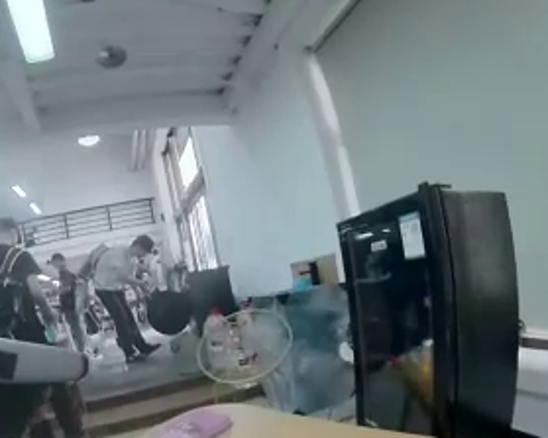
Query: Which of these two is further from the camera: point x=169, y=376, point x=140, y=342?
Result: point x=140, y=342
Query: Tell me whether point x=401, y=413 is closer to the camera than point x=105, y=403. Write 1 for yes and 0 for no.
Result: 1
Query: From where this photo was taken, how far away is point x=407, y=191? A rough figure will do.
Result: roughly 1.9 m
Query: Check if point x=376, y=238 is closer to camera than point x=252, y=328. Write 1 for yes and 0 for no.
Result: 1
